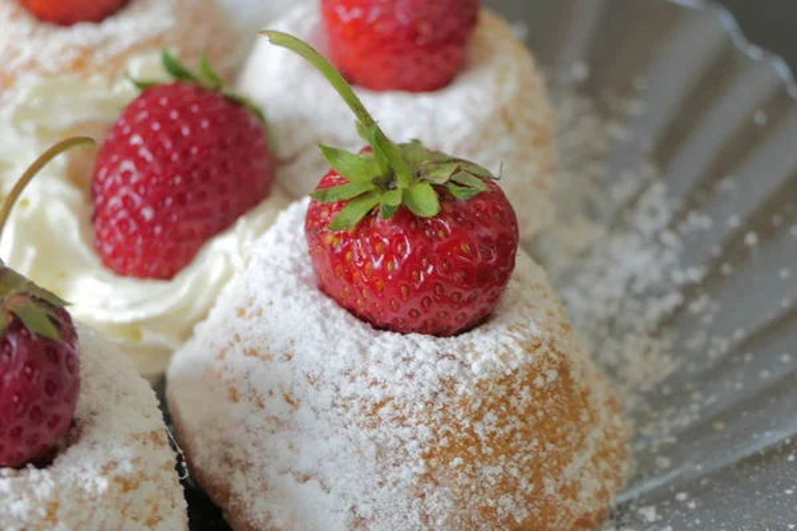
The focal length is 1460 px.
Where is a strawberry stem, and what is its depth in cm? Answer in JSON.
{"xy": [350, 101], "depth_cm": 18.8}
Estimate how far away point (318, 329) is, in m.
0.20
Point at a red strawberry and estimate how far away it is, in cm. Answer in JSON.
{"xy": [407, 228], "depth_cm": 18.7}
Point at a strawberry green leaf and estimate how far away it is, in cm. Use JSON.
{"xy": [342, 191], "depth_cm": 19.0}
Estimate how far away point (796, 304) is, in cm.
24.4
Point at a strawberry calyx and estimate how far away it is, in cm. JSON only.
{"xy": [383, 161], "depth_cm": 18.9}
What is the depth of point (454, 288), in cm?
18.8
